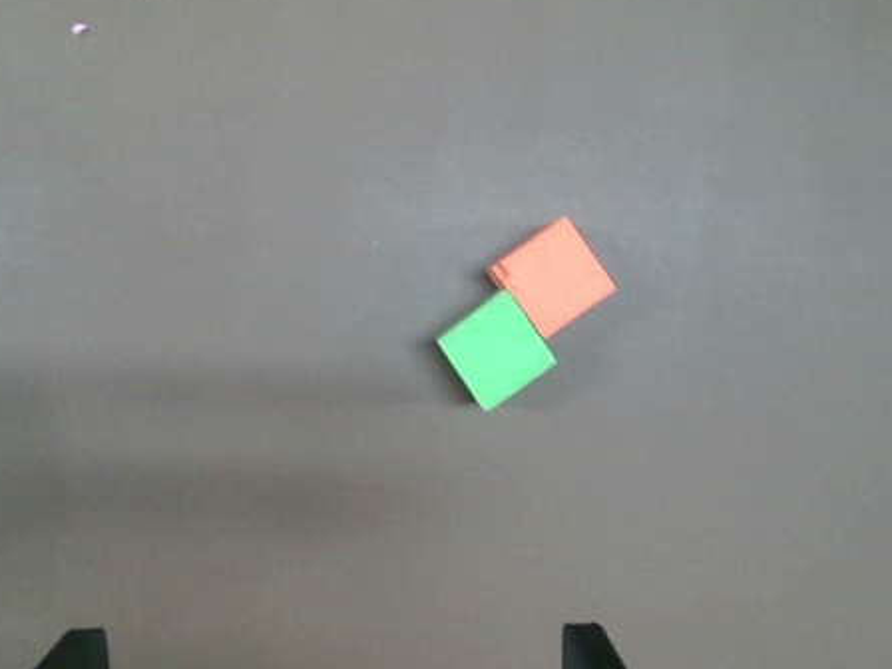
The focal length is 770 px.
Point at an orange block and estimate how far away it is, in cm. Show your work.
Pixel: (554, 277)
Edge pixels: (526, 242), (576, 314)
Size in the image = √((576 − 526)² + (314 − 242)²) = 88 px
True size ≈ 5.8 cm
Distance from the camera = focal length × true size ÷ size in the image = 770 × 5.8 ÷ 88 = 50.8 cm
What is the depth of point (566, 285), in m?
0.511
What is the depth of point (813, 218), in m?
0.561
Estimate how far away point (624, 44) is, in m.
0.557
